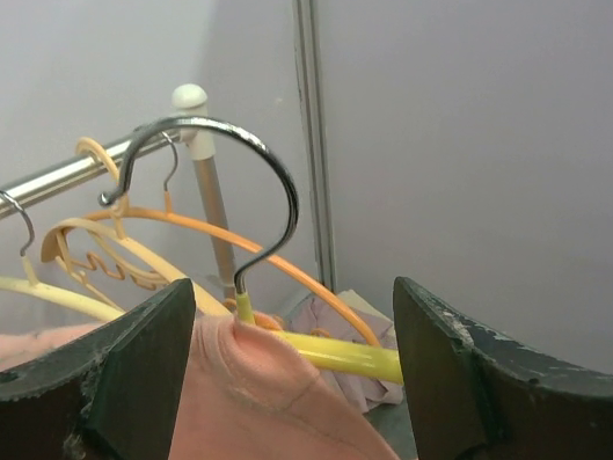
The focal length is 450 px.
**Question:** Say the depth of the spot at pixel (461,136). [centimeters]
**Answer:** Close to 68.3 cm.

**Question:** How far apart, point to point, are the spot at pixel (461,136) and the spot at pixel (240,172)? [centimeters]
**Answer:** It's about 36.0 cm.

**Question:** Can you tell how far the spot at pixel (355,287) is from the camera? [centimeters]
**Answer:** Somewhere near 102.3 cm.

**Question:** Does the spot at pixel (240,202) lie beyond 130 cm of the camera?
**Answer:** No.

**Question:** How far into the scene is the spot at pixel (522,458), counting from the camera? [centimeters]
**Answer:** Depth: 6.5 cm.

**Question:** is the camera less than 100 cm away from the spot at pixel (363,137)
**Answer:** Yes.

